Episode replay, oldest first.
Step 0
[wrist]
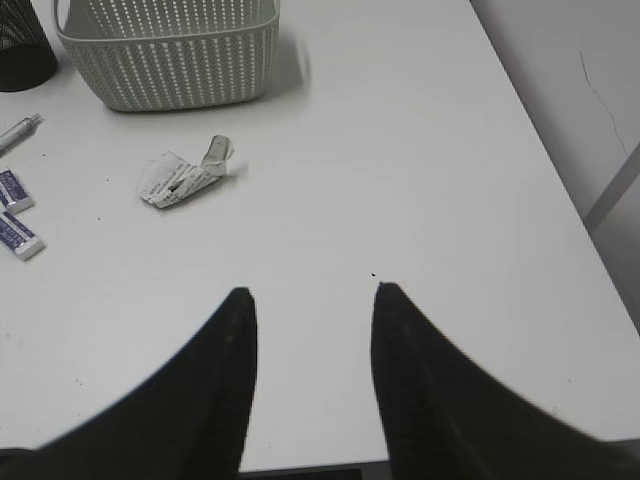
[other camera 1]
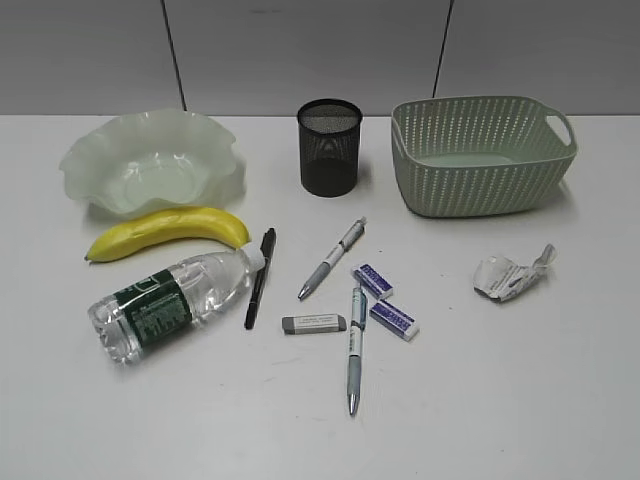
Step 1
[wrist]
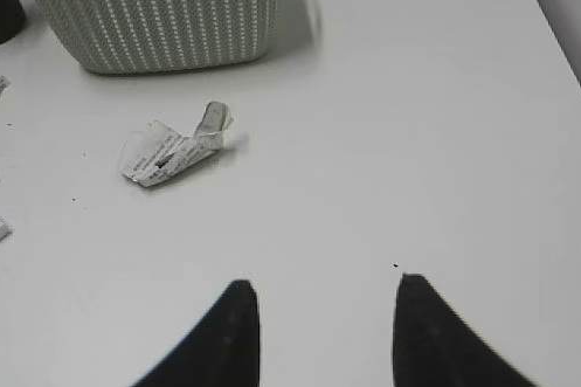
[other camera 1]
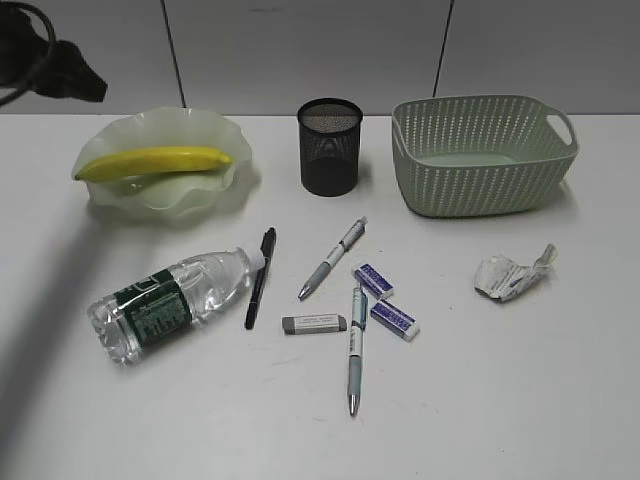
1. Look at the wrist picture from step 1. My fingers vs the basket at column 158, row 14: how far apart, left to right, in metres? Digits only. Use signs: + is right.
-0.127
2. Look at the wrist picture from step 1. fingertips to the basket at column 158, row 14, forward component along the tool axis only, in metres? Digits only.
0.377
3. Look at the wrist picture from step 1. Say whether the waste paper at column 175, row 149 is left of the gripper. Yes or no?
yes
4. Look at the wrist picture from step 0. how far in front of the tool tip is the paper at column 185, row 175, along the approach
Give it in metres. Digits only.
0.312
